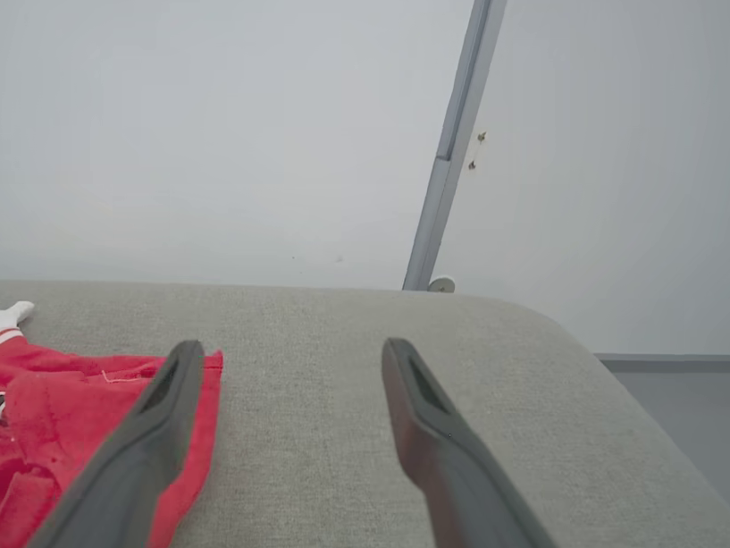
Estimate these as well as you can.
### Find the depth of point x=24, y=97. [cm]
Approx. 44.2 centimetres

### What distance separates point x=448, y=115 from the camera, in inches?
Approx. 24.7 inches

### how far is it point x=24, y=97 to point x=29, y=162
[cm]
Approx. 7.2 centimetres

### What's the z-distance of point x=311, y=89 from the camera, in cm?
Approx. 52.4 centimetres

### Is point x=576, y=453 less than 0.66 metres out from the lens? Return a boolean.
True

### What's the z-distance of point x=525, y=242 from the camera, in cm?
Approx. 76.9 centimetres

